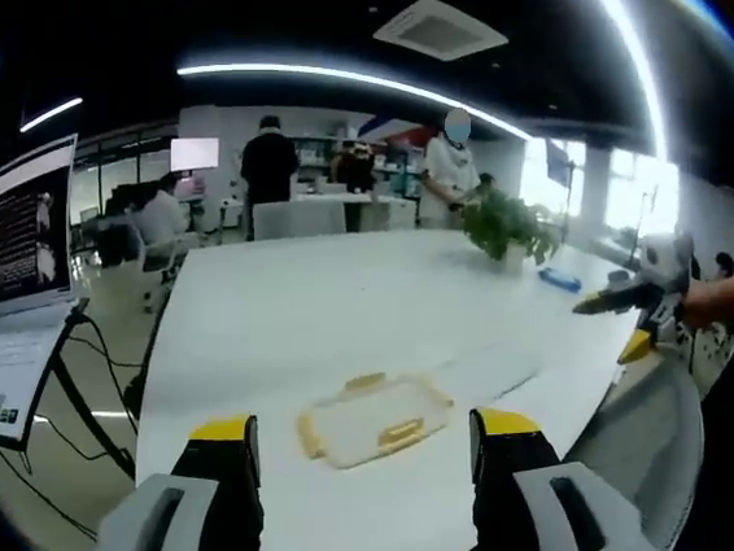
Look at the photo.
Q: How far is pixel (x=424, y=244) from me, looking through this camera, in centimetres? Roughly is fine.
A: 122
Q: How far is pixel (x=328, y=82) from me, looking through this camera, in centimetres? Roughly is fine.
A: 385
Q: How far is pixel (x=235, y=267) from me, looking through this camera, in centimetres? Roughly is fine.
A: 81
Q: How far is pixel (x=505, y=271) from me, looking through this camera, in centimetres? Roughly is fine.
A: 90
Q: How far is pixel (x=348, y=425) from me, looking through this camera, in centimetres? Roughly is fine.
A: 30
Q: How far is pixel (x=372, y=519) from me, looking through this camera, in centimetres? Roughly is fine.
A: 19
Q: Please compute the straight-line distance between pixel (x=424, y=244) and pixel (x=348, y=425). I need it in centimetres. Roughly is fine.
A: 102
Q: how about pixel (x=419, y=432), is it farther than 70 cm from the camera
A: No
